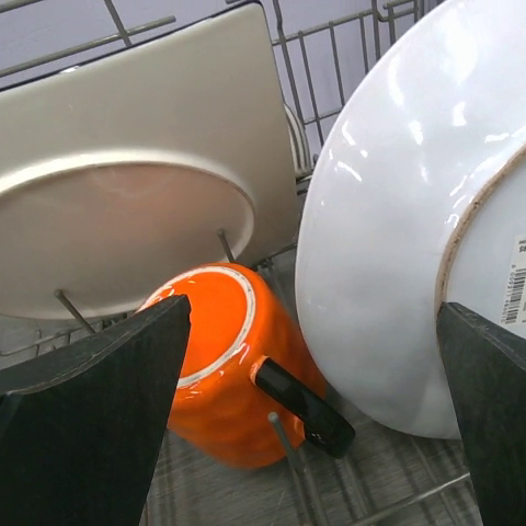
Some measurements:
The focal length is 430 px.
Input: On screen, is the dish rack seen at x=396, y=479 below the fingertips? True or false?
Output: True.
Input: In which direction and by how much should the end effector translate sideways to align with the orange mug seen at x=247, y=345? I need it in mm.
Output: Looks like 28mm to the left.
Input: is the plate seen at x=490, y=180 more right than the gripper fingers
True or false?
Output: true
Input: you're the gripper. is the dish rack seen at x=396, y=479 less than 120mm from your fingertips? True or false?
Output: false
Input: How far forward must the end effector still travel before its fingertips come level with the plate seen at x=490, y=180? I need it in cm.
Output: Around 2.0cm to go.
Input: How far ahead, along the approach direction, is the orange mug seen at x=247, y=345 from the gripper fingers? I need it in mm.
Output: Close to 10mm.
